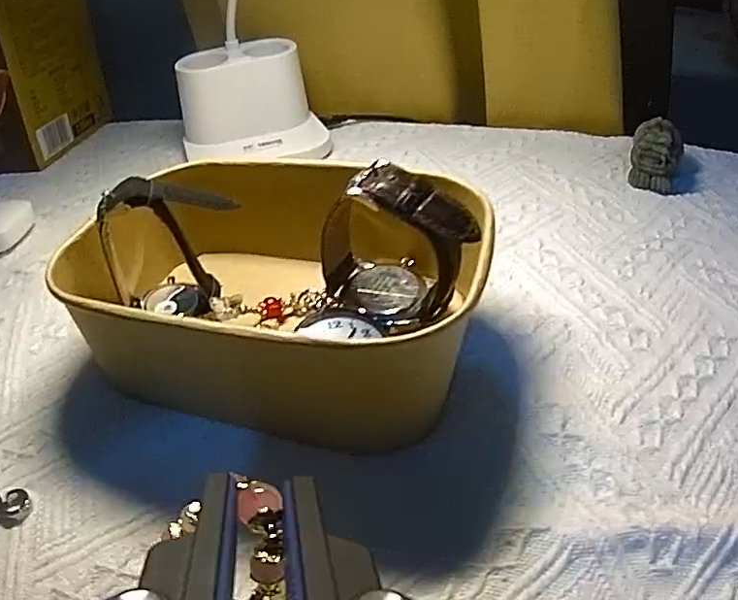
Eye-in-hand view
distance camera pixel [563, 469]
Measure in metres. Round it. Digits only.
0.19
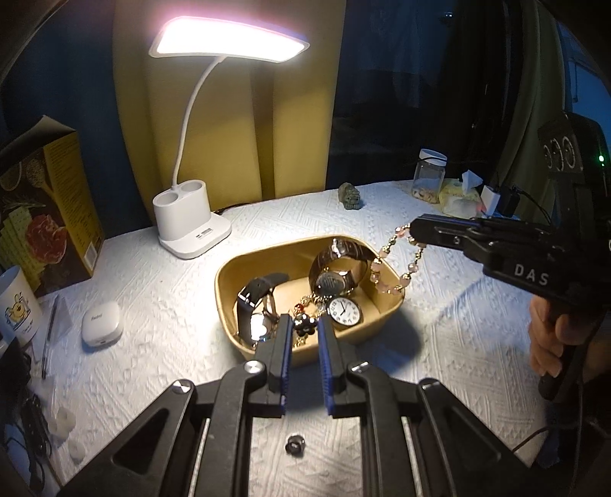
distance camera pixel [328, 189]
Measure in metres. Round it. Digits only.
0.49
